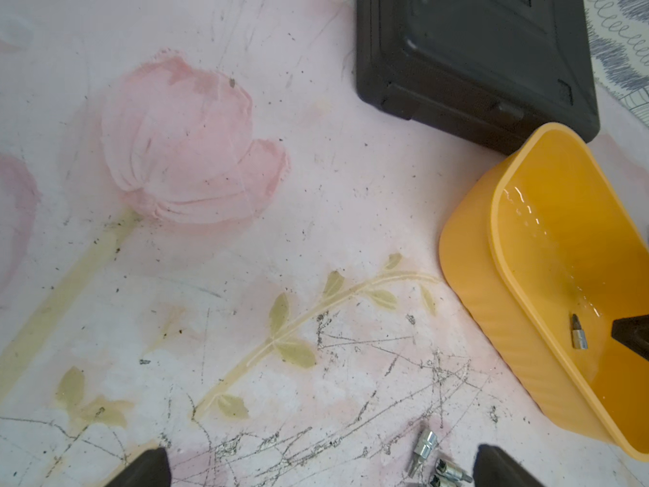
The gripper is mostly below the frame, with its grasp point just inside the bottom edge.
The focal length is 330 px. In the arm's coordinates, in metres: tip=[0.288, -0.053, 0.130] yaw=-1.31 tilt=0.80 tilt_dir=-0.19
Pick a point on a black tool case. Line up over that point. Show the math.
Black tool case: pixel (480, 69)
Spot straight below the gripper: (246, 416)
Error right in the picture ≈ 0.143 m
Error up in the picture ≈ 0.223 m
Picture right, in the arm's axes = (cos(yaw), sin(yaw)) = (cos(-1.31), sin(-1.31)) = (0.258, -0.966)
Picture up, in the arm's axes = (-sin(yaw), cos(yaw)) = (0.966, 0.258)
Move = error right × picture right + error up × picture up = 0.143 × (0.258, -0.966) + 0.223 × (0.966, 0.258) = (0.252, -0.081) m
New position = tip + move = (0.288, -0.053) + (0.252, -0.081) = (0.540, -0.134) m
Distance to move = √(0.252² + (-0.081)²) = 0.265 m
Lined up to begin with (within 0.02 m)? 0.265 ≥ 0.02, so no
